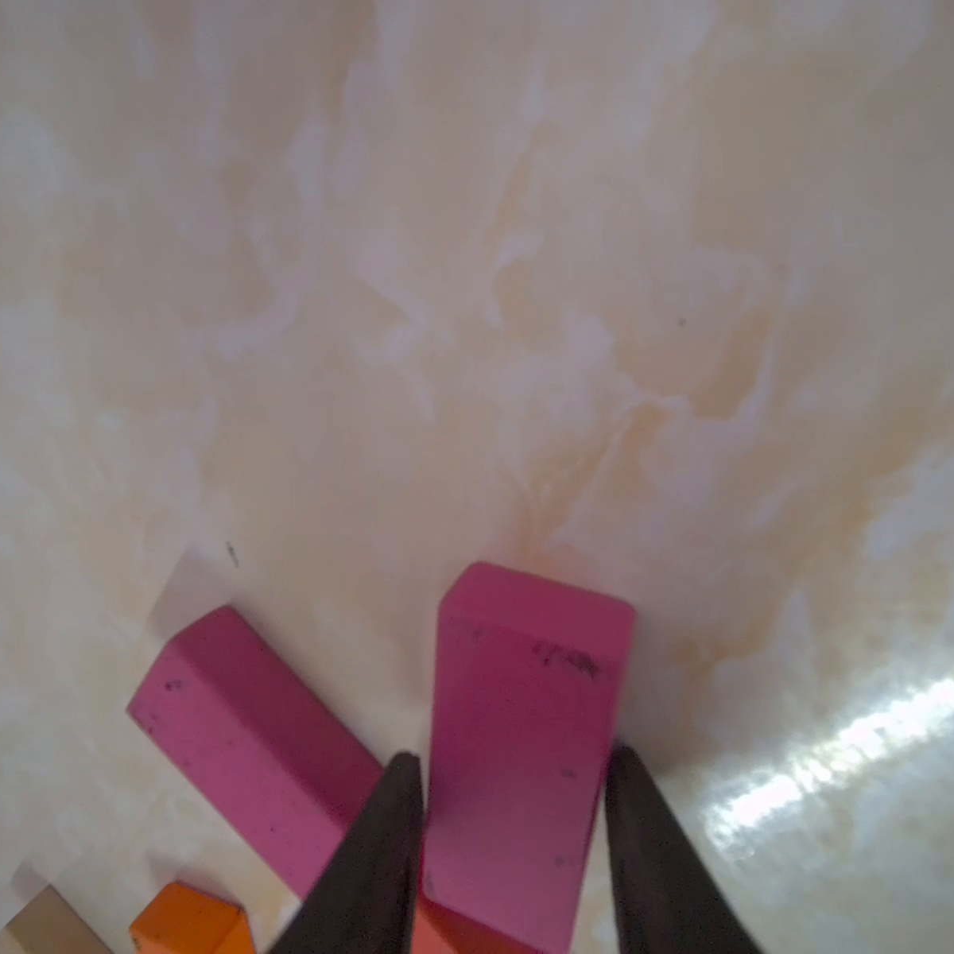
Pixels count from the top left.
Please give the horizontal and the vertical move that line up the jaws with the magenta block at (535, 641). Answer in a sentence. Answer: You'd go 0.4 cm to the right and 3.5 cm up.
